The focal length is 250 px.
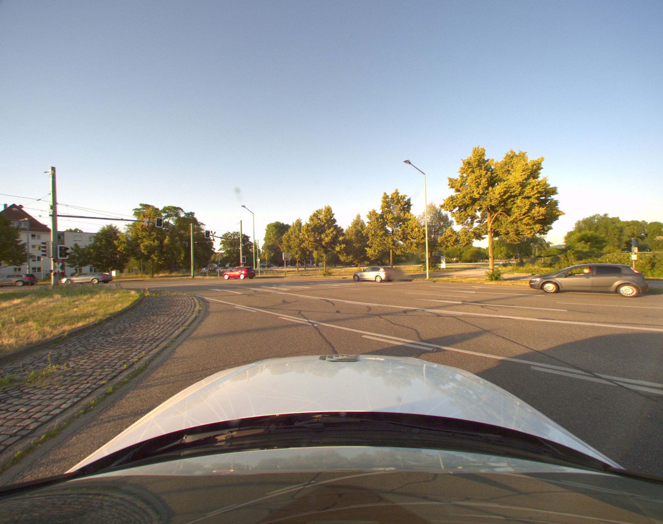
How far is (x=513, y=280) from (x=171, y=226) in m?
53.0

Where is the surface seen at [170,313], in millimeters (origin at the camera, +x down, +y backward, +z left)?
(1611, -7658, 5121)

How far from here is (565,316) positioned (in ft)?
22.8

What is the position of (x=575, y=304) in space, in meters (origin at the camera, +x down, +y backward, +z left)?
(1.56, -8.95, -8.64)

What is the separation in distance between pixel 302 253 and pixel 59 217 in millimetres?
30377

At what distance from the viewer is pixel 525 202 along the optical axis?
15753 mm

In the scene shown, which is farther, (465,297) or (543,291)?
(543,291)

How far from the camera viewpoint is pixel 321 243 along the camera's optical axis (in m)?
33.4

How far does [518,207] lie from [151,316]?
65.7 ft

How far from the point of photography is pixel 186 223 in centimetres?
4765

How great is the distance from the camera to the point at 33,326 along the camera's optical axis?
18.8ft

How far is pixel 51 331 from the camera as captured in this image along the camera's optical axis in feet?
17.2

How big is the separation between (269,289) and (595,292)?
17.8 meters

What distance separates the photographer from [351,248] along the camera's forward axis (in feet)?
110

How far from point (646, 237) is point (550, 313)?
102m

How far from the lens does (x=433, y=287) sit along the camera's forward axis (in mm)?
15923

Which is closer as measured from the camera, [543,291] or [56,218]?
[543,291]

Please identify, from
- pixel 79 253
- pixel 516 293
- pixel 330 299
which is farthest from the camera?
pixel 79 253

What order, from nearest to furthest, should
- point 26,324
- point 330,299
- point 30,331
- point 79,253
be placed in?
point 30,331 → point 26,324 → point 330,299 → point 79,253

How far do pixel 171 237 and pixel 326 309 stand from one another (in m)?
43.2

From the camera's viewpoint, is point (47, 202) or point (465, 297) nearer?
point (465, 297)

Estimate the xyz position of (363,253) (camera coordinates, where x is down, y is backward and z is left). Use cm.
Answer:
(-103, -3820, -415)

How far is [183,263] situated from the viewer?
185 ft
